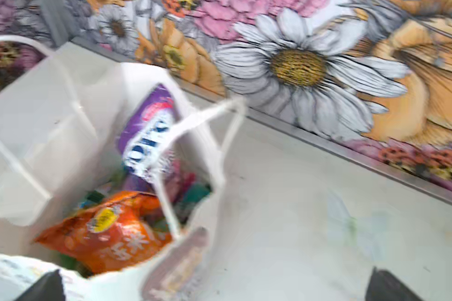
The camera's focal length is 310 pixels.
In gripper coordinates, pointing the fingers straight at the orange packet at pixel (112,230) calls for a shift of 0.09 m left and 0.13 m down.
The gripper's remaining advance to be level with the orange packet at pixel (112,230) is 0.14 m.
